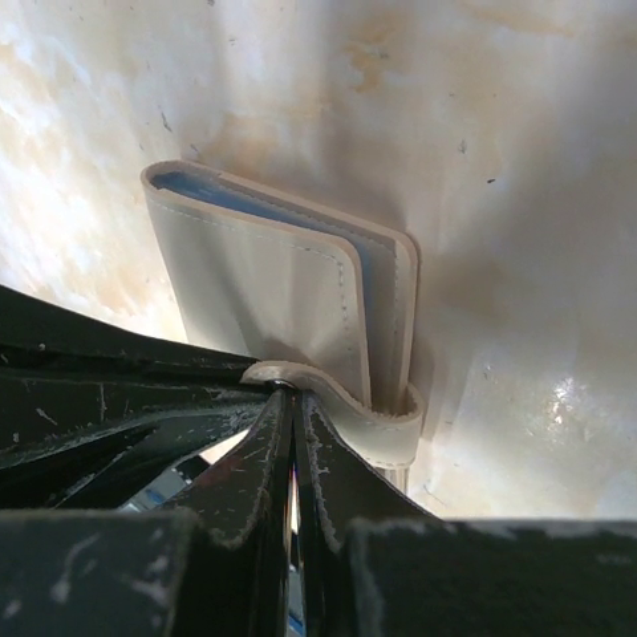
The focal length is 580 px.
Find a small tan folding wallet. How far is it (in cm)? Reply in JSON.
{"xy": [292, 275], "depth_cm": 12.7}
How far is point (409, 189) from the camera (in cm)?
11.2
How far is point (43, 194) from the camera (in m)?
0.238
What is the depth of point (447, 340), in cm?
12.7
